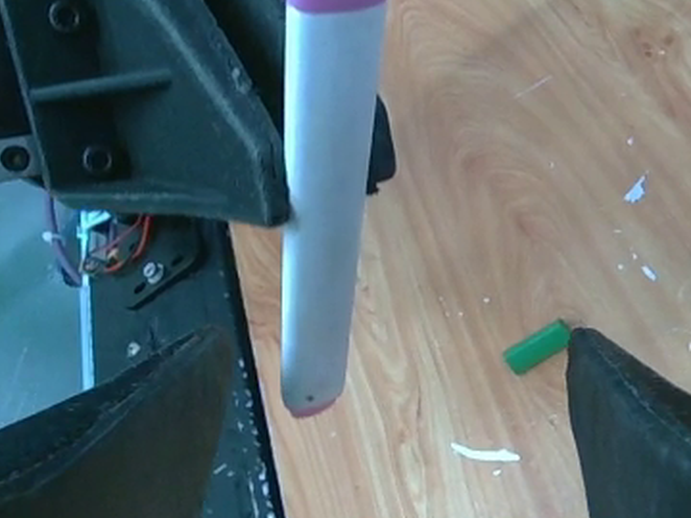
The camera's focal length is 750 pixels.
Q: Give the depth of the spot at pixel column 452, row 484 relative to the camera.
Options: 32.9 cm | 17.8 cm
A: 32.9 cm
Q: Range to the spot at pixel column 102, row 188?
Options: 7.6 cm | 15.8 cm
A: 15.8 cm
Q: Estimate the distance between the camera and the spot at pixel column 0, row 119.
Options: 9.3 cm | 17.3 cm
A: 17.3 cm
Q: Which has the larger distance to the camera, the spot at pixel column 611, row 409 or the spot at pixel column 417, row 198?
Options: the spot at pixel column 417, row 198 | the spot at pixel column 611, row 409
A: the spot at pixel column 417, row 198
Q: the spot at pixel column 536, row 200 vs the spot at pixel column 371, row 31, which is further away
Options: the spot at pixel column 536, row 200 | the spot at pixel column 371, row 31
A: the spot at pixel column 536, row 200
